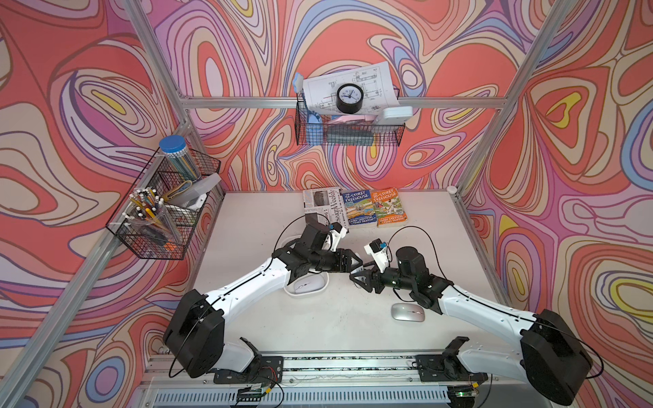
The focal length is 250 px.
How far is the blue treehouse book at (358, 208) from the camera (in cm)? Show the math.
Opposite edges: (345, 210), (372, 205)
True size ≈ 12.5 cm
Apparent size = √((372 − 345)² + (210 − 205)²) = 27 px
Distance from the camera = focal length × true size ÷ apparent size = 250 × 12.5 ÷ 27 = 115.7 cm
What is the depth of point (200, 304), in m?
0.453
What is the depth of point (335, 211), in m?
1.098
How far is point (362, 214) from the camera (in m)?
1.109
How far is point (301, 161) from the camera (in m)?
1.142
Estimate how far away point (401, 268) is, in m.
0.664
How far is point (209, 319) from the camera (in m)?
0.416
